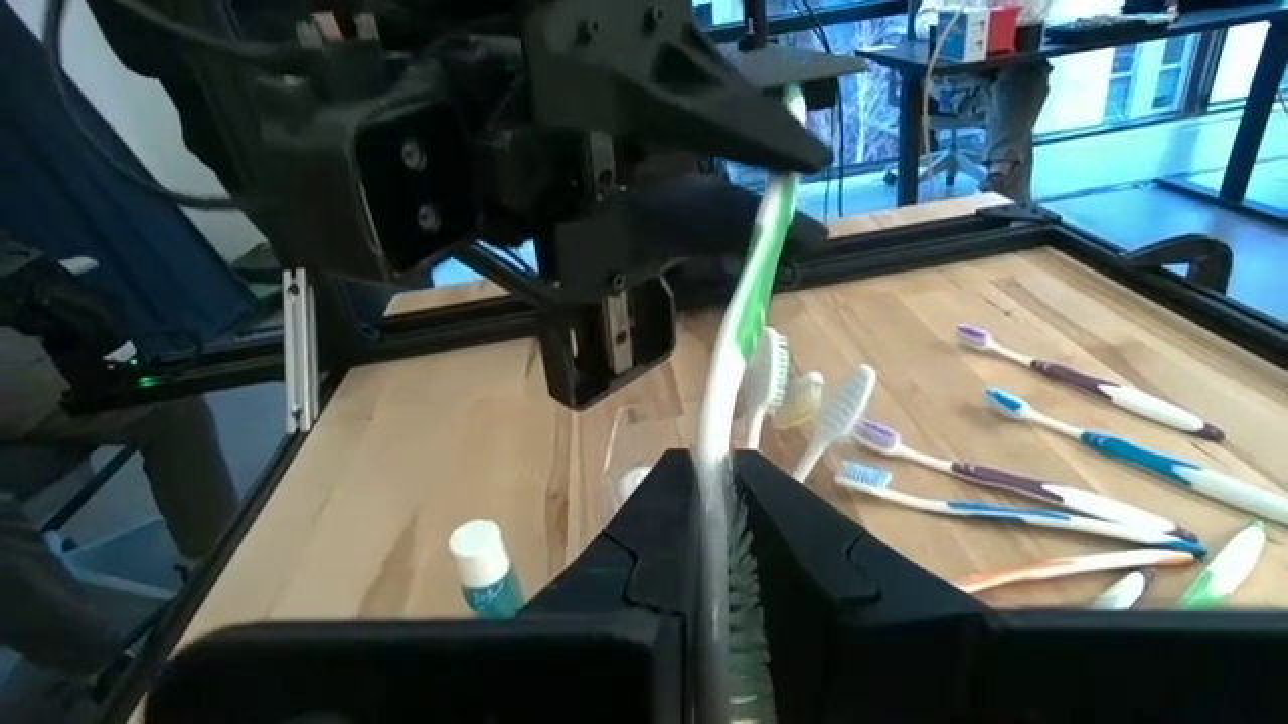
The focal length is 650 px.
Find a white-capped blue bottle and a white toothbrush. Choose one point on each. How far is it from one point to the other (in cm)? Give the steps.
White-capped blue bottle: pixel (490, 582), depth: about 28.1 cm
White toothbrush: pixel (1200, 479), depth: about 35.8 cm
Gap across the image: about 37.6 cm
Depth gap = 35.8 - 28.1 = 7.7 cm
Distance = sqrt(gap across the image^2 + depth gap^2) = sqrt(37.6^2 + 7.7^2) = 38.4 cm
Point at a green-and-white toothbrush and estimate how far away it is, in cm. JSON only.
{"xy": [749, 674], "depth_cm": 8.1}
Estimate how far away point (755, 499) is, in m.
0.08
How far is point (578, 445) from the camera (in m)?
0.48
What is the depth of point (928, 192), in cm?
288.2
